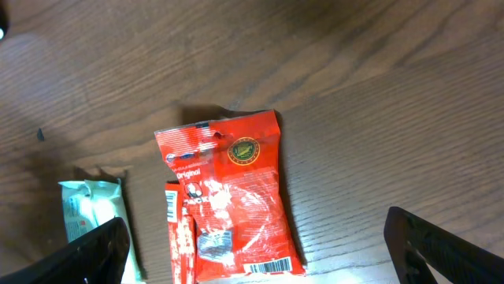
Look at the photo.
fingertip-to-red pouch at x=181, y=221 lateral offset = Left 7.3 centimeters.
sideways alignment to the green packet = Left 17.1 centimeters.
the green packet distance along gripper axis = 15.0 centimeters.
